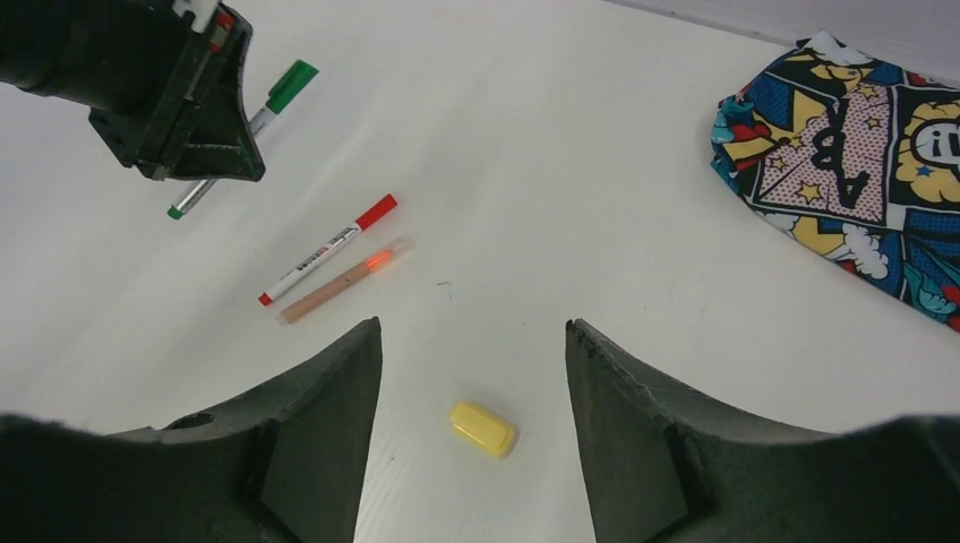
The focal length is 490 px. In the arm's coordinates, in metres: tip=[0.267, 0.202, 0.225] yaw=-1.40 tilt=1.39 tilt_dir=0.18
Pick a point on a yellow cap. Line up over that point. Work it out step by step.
Yellow cap: pixel (482, 428)
Going straight down, the gripper lands at: (489, 442)
Error right in the picture ~ -0.004 m
Error up in the picture ~ 0.009 m
Picture right, in the arm's axes = (cos(yaw), sin(yaw)) = (cos(-1.40), sin(-1.40)) = (0.170, -0.985)
Picture up, in the arm's axes = (-sin(yaw), cos(yaw)) = (0.985, 0.170)
Move = error right * picture right + error up * picture up = -0.004 * (0.170, -0.985) + 0.009 * (0.985, 0.170) = (0.008, 0.005) m
Goal = tip + move = (0.267, 0.202) + (0.008, 0.005) = (0.275, 0.207) m
Distance to move = sqrt(0.008**2 + 0.005**2) = 0.009 m
Lined up already (within 0.02 m)? 0.009 < 0.02, so yes
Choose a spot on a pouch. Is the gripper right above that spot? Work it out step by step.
Pouch: pixel (862, 148)
Going straight down, the gripper lands at: (489, 442)
Error right in the picture ~ 0.309 m
Error up in the picture ~ 0.223 m
Picture right, in the arm's axes = (cos(yaw), sin(yaw)) = (cos(-1.40), sin(-1.40)) = (0.170, -0.985)
Picture up, in the arm's axes = (-sin(yaw), cos(yaw)) = (0.985, 0.170)
Move = error right * picture right + error up * picture up = 0.309 * (0.170, -0.985) + 0.223 * (0.985, 0.170) = (0.272, -0.266) m
Goal = tip + move = (0.267, 0.202) + (0.272, -0.266) = (0.539, -0.064) m
Distance to move = sqrt(0.272**2 + (-0.266)**2) = 0.380 m
Lined up (within 0.02 m)? 0.380 >= 0.02, so no
